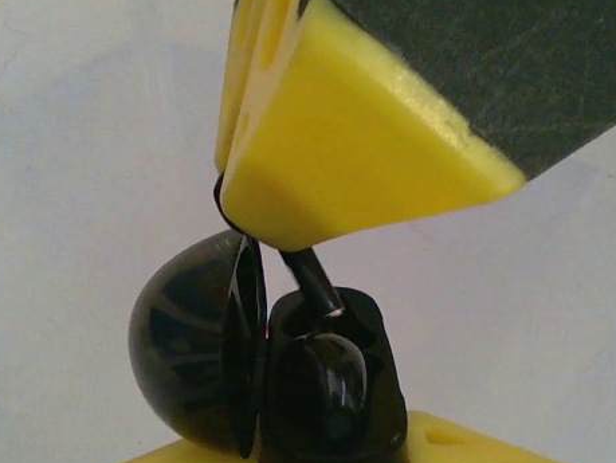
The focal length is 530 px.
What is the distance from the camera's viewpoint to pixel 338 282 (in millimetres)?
284

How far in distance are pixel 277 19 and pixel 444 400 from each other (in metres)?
0.207

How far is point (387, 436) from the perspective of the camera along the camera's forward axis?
6.5cm

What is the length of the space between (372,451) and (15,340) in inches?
9.07

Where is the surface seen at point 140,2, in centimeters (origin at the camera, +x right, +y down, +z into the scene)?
(-17.8, -24.5, 57.0)

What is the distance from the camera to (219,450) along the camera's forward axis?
0.068m

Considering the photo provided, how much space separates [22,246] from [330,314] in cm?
25.4

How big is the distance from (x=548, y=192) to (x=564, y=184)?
0.019 metres

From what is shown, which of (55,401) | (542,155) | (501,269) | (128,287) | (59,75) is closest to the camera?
(542,155)

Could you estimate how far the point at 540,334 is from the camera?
0.266 m

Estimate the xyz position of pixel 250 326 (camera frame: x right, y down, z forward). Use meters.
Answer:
(-0.009, 0.014, 0.080)

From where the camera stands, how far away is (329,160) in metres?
0.063

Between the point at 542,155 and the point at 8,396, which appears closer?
the point at 542,155

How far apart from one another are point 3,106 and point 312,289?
39.1 cm

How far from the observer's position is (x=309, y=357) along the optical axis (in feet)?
0.230

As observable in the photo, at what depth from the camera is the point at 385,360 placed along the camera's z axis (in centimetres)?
8.2

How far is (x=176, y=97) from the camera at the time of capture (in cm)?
42.4

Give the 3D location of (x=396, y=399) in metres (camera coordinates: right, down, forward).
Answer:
(0.012, 0.023, 0.073)

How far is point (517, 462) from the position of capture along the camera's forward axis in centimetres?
6.7

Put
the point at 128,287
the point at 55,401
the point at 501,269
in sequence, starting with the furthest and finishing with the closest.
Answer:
the point at 501,269, the point at 128,287, the point at 55,401

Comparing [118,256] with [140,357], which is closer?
[140,357]

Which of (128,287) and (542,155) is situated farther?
(128,287)
